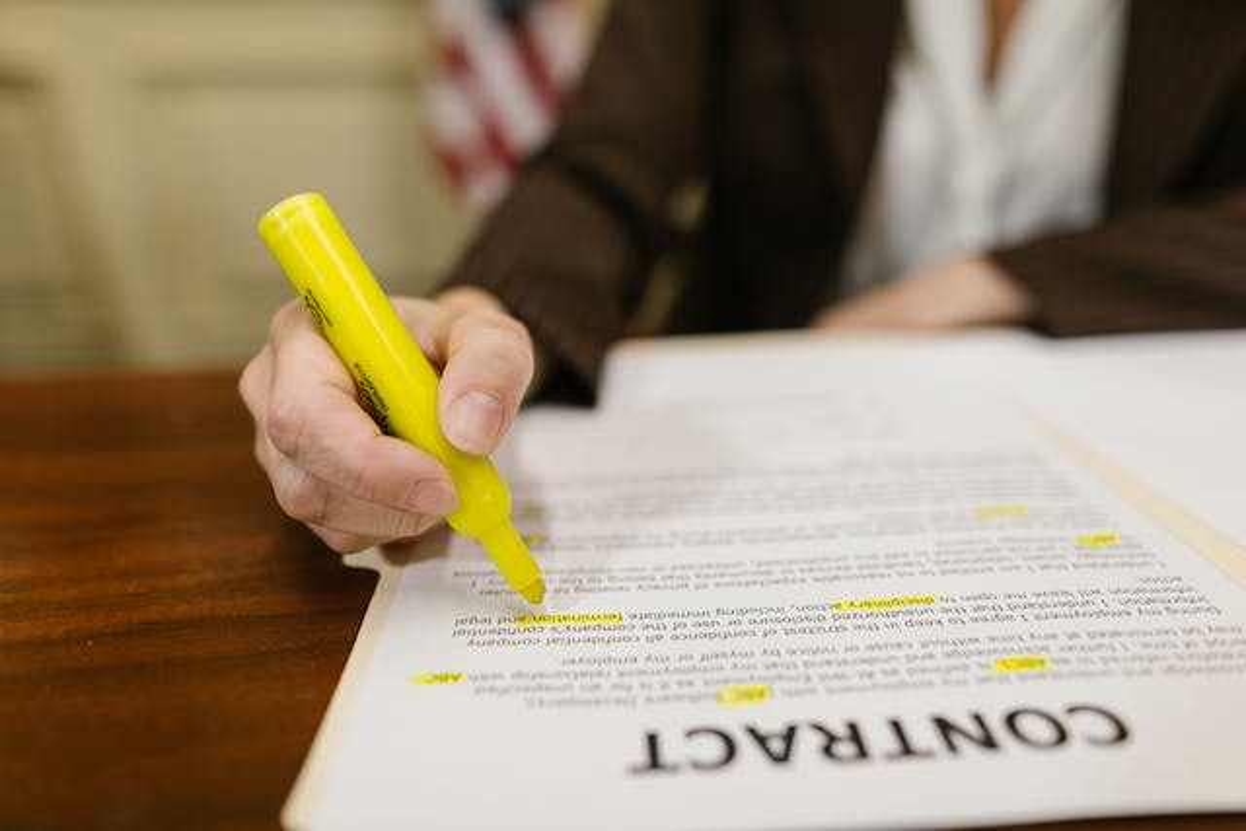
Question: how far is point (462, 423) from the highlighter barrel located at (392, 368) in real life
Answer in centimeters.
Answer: 2.4 cm

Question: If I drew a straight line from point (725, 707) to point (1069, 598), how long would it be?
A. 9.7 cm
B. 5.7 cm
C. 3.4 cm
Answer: A. 9.7 cm

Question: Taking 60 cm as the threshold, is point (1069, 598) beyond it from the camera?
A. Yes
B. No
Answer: B. No

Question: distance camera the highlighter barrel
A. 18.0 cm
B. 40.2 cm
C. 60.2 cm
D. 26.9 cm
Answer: D. 26.9 cm

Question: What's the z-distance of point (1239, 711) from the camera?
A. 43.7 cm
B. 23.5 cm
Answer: B. 23.5 cm

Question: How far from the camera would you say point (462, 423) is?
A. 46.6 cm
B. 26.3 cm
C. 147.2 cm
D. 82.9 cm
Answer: B. 26.3 cm

